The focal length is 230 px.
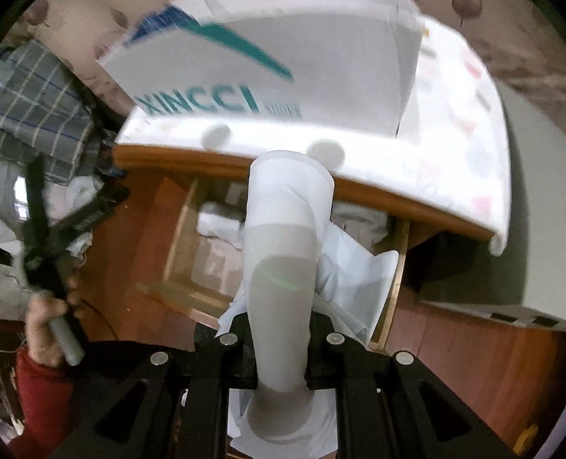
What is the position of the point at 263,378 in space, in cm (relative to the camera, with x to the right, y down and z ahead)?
(-0.7, 5.4, 7.0)

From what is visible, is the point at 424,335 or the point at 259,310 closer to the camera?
the point at 259,310

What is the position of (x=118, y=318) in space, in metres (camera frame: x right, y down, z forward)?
(-0.676, 0.362, 0.706)

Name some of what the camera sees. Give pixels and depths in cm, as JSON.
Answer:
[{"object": "pale rolled underwear", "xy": [283, 267], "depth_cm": 9.0}]

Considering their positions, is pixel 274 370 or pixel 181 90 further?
pixel 181 90

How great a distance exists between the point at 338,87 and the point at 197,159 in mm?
141

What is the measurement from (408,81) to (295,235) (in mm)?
132

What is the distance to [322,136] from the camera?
6.99 inches

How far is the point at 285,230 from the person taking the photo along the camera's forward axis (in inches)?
3.73

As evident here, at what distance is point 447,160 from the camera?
0.500ft

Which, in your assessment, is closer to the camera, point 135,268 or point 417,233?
point 417,233

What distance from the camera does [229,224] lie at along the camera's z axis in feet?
1.24

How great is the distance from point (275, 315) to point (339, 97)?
16.0 cm

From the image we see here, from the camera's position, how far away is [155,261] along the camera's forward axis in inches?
28.84

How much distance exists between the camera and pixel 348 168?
0.544 ft

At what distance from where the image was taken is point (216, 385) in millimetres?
55

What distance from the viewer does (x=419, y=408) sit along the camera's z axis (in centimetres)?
4.2

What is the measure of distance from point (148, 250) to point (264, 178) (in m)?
0.81
